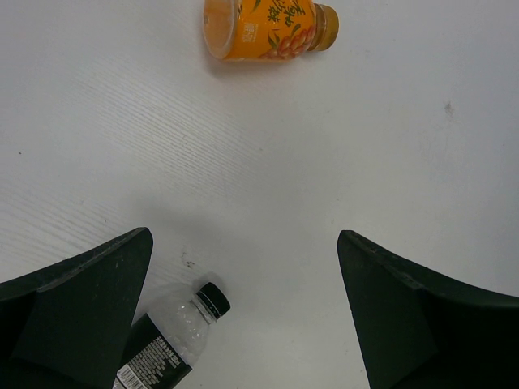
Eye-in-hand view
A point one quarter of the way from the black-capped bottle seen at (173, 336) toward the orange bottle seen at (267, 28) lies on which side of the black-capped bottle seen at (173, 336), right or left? Right
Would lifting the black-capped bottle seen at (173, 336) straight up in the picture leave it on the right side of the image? No
